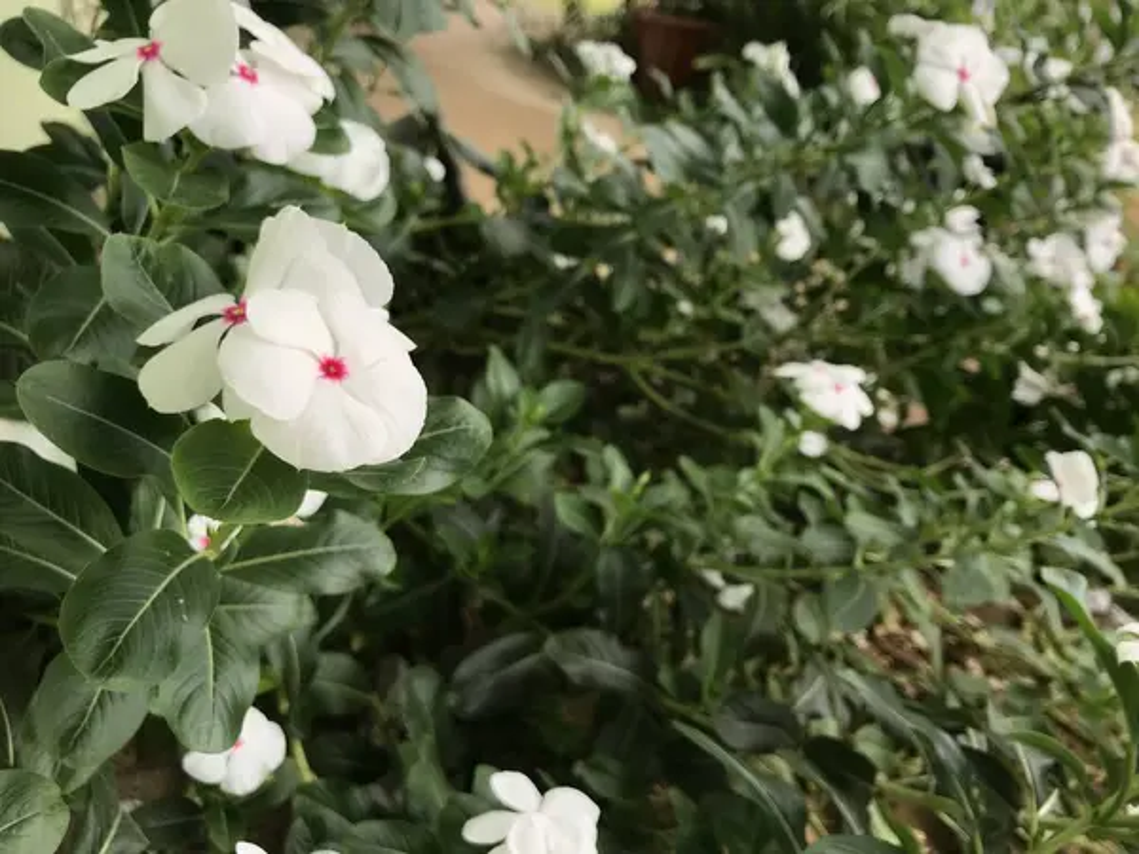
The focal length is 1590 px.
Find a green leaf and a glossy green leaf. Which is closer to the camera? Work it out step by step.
Green leaf: at (316, 556), depth ≈ 42.0 cm
Glossy green leaf: at (139, 610), depth ≈ 36.2 cm
Depths: 36.2 < 42.0
Answer: glossy green leaf
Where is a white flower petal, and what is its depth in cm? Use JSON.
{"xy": [268, 372], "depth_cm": 32.8}
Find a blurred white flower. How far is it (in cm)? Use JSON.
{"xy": [830, 389], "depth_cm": 62.5}
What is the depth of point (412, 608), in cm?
58.3
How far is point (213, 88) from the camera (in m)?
0.406
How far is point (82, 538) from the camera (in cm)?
40.2
